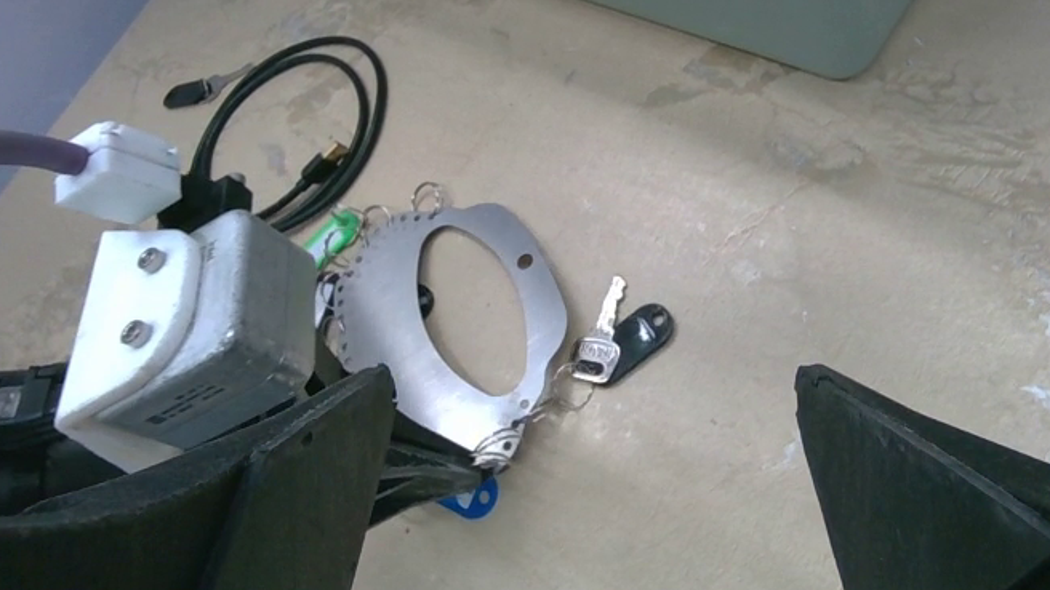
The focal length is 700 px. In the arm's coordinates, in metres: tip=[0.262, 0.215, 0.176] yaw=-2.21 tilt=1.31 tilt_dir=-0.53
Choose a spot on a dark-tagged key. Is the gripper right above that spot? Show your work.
Dark-tagged key: pixel (644, 330)
Where the gripper would land: (745, 474)
Offset right in the image ≈ -0.040 m
Offset up in the image ≈ 0.065 m
Image right, in the arm's axes = (cos(yaw), sin(yaw)) = (cos(-2.21), sin(-2.21)) = (-0.597, -0.803)
Image up, in the arm's axes = (-sin(yaw), cos(yaw)) = (0.803, -0.597)
Move = offset right * image right + offset up * image up = -0.040 * (-0.597, -0.803) + 0.065 * (0.803, -0.597) = (0.076, -0.007) m
New position = tip + move = (0.262, 0.215) + (0.076, -0.007) = (0.338, 0.208) m
Distance to move = sqrt(0.076^2 + (-0.007)^2) = 0.076 m
Lined up (within 0.02 m)? 0.076 >= 0.02, so no
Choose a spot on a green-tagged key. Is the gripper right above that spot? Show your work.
Green-tagged key: pixel (333, 237)
Where the gripper would land: (745, 474)
Offset right in the image ≈ -0.230 m
Offset up in the image ≈ 0.147 m
Image right, in the arm's axes = (cos(yaw), sin(yaw)) = (cos(-2.21), sin(-2.21)) = (-0.597, -0.803)
Image up, in the arm's axes = (-sin(yaw), cos(yaw)) = (0.803, -0.597)
Move = offset right * image right + offset up * image up = -0.230 * (-0.597, -0.803) + 0.147 * (0.803, -0.597) = (0.255, 0.097) m
New position = tip + move = (0.262, 0.215) + (0.255, 0.097) = (0.517, 0.312) m
Distance to move = sqrt(0.255^2 + 0.097^2) = 0.273 m
Lined up (within 0.02 m)? 0.273 >= 0.02, so no
